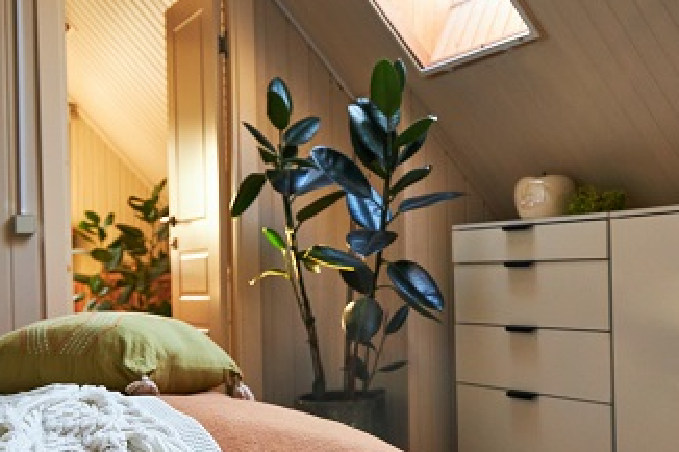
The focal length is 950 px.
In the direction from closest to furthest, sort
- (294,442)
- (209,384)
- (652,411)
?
(294,442), (209,384), (652,411)

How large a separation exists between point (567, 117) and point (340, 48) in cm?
106

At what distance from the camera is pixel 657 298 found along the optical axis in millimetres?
2731

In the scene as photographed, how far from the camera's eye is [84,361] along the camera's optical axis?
6.74ft

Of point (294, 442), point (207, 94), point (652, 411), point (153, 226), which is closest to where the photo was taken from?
point (294, 442)

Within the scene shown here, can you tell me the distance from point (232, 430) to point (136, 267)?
4289 millimetres

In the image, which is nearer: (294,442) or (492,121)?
(294,442)

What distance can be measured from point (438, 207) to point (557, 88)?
31.8 inches

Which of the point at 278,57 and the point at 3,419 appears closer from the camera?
the point at 3,419

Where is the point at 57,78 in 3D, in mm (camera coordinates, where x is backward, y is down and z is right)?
(-3511, -506, -967)

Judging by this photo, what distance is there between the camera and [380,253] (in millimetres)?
3348

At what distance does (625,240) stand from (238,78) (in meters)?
1.71

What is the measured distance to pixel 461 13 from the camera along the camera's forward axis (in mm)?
3531

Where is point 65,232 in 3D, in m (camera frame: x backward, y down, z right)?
(-3.47, 0.03, -0.94)

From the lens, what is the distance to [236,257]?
12.3ft

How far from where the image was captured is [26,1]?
3.48 meters

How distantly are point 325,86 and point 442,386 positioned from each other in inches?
52.1

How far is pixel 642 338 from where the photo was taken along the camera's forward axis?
2778mm

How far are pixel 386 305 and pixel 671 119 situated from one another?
1.44m

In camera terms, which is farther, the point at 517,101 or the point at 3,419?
the point at 517,101

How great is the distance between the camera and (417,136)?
3315 mm

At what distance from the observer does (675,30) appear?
2657 mm

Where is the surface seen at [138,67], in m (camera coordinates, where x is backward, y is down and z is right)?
(-5.28, -0.82, -1.04)
